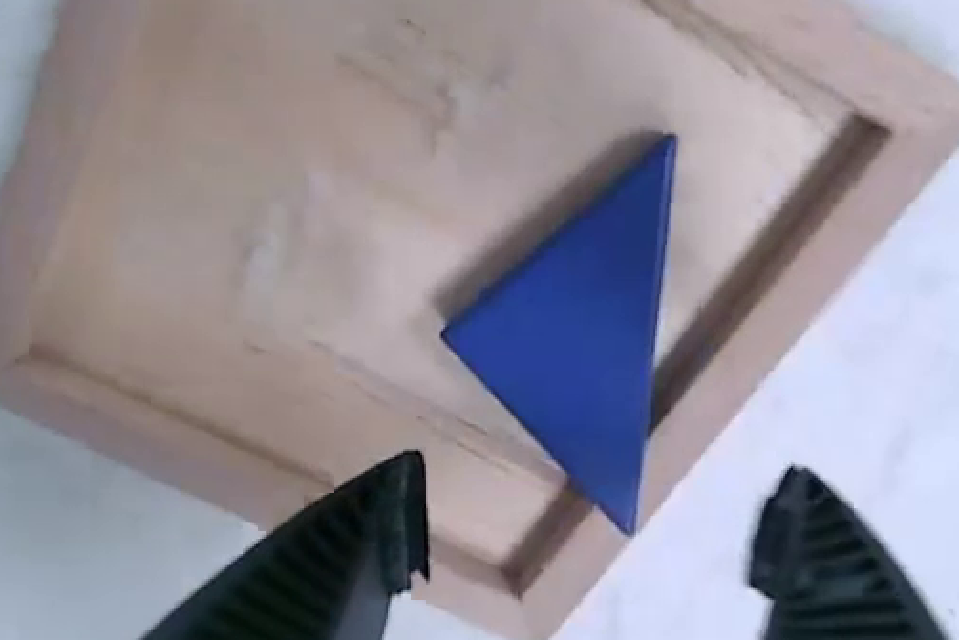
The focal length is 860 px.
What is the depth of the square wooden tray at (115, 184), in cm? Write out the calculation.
Actual span ≈ 12.4 cm
Edges: (57, 23), (781, 357)
Span in the image = √((781 - 57)² + (357 - 23)²) = 797 px
Distance = focal length · actual span / span in the image = 860 · 12.4 / 797 = 13.4 cm
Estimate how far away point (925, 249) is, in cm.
13.8
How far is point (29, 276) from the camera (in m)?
0.142
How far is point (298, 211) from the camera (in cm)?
13.8
